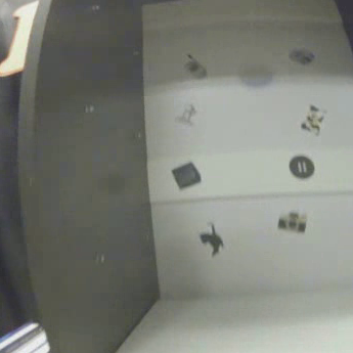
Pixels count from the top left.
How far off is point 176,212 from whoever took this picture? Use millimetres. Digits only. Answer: 503
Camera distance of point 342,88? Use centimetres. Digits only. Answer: 48.8
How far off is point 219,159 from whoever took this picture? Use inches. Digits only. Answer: 19.8
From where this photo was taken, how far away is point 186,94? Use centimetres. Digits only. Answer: 52.9
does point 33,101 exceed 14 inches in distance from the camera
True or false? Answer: false
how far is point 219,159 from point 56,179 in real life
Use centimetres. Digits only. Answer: 29.9
